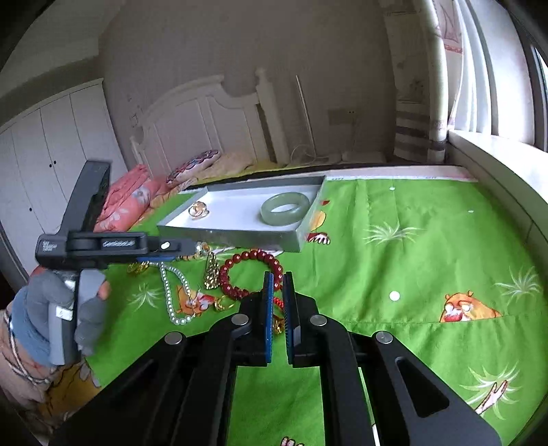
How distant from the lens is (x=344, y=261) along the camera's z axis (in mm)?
221

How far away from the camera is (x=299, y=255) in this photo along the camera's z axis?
0.25 m

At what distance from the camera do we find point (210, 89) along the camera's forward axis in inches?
42.84

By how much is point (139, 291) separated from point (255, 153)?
113.8 centimetres

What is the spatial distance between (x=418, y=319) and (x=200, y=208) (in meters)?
0.41

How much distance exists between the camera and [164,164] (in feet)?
5.33

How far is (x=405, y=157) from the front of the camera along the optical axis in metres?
0.66

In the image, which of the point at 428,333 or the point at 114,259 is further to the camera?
the point at 114,259

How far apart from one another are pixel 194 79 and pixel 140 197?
875mm

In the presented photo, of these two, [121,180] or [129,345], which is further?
[121,180]

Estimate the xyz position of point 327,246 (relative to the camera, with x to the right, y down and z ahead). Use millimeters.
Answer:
(62, 25, 250)

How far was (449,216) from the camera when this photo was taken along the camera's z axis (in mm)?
223

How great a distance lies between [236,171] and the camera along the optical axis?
1.12m

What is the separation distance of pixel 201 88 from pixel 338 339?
1492mm

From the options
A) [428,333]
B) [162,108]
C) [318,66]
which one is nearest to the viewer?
[428,333]

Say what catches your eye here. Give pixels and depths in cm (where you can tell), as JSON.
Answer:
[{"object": "red string bracelet", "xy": [278, 310]}, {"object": "gray tray", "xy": [225, 236], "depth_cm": 29.2}, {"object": "pink quilt", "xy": [130, 202], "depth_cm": 105.8}, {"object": "dark red bead bracelet", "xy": [247, 257]}, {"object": "green cartoon-print sheet", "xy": [393, 260], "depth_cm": 19.6}]

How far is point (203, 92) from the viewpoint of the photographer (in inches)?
43.94

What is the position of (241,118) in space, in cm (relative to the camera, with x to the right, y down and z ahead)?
(-20.7, -65.0, 114.5)
